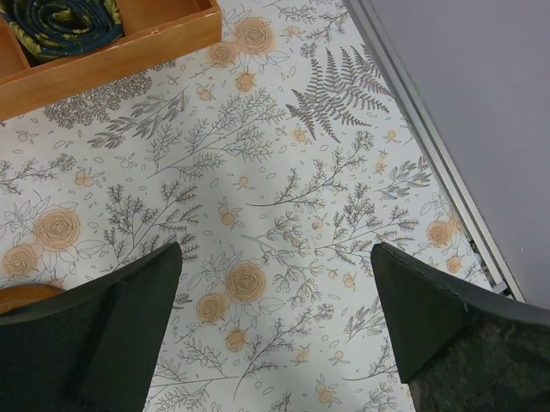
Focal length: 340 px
Question: tool tip to the dark wooden coaster at x=15, y=296, distance please
Answer in meters.
Answer: roughly 0.269 metres

Question: tool tip to the orange wooden compartment box at x=165, y=30, distance please
Answer in meters.
Answer: roughly 0.255 metres

